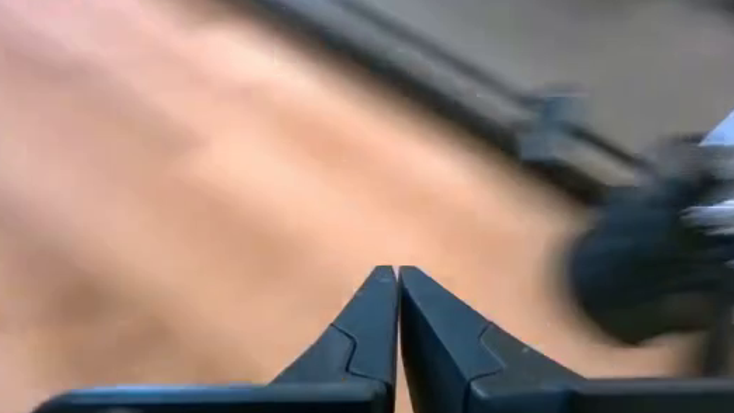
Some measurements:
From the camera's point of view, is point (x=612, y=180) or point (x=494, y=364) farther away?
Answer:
point (x=612, y=180)
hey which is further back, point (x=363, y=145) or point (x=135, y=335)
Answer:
point (x=363, y=145)
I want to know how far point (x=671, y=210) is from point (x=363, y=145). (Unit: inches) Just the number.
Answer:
7.1
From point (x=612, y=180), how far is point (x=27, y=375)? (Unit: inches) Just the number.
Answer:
14.0
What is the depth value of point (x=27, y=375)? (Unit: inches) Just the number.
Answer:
8.2
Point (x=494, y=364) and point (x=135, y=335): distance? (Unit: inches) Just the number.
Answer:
8.5
